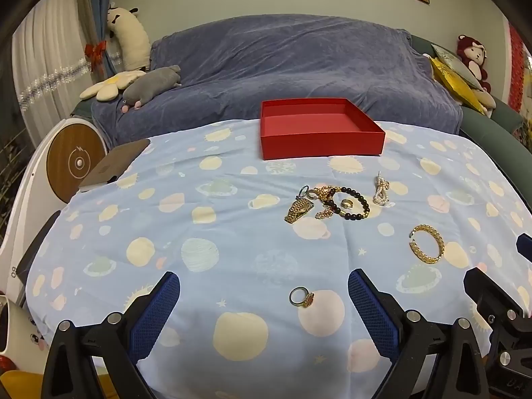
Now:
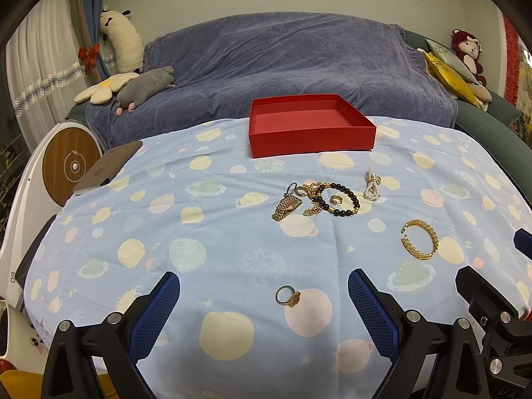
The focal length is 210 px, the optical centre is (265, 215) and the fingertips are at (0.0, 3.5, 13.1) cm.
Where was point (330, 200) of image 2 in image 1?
[341, 204]
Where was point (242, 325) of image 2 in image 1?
[256, 325]
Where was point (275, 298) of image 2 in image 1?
[289, 299]
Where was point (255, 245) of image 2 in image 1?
[269, 246]
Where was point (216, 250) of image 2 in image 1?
[230, 251]
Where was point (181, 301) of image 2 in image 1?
[185, 301]
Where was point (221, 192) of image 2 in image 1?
[233, 192]
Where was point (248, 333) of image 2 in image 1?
[263, 334]
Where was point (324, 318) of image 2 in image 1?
[337, 319]
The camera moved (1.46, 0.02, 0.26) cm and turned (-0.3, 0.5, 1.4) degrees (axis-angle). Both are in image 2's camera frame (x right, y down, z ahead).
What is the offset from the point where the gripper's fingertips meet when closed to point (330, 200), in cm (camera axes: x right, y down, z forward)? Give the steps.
In image 1: (341, 204)
Lens distortion: small
Corrected for the turn = (341, 204) rotated by (0.3, -0.5, -1.4) degrees = (339, 201)
Shift in x = 339 - 330 = 9 px, too small to triangulate
Estimated depth: about 27.8 cm
Right of the camera: about 9.0 cm
Down from the camera: about -2.0 cm
From the fingertips = (right, down, depth) - fingertips = (9.0, -2.0, 27.8) - (0.0, 3.5, 13.1) = (9.0, -5.5, 14.7) cm
Would the fingertips close on that exact spot? no
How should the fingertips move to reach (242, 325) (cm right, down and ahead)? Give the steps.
In image 1: (256, 325)
Lens distortion: too large to triangulate
Estimated depth: about 17.8 cm
Right of the camera: about -2.2 cm
Down from the camera: about 10.4 cm
From the fingertips = (right, down, depth) - fingertips = (-2.2, 10.4, 17.8) - (0.0, 3.5, 13.1) = (-2.2, 6.9, 4.7) cm
Would the fingertips close on that exact spot? no
